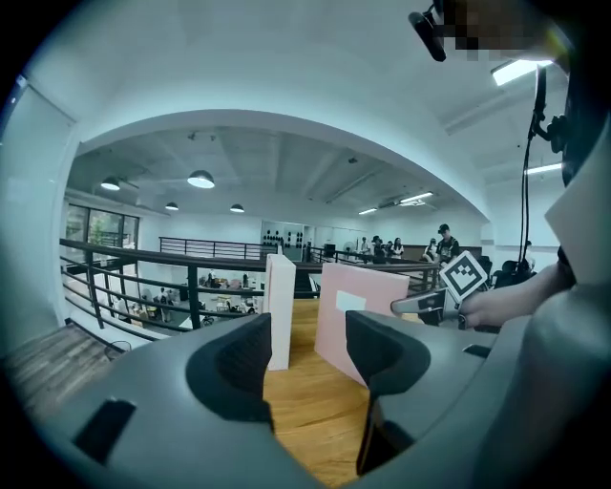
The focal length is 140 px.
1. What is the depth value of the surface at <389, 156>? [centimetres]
about 127 centimeters
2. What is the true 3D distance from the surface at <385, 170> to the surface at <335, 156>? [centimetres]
about 148 centimeters
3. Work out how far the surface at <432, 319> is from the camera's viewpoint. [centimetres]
about 21 centimeters
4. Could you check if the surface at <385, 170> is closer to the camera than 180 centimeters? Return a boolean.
false
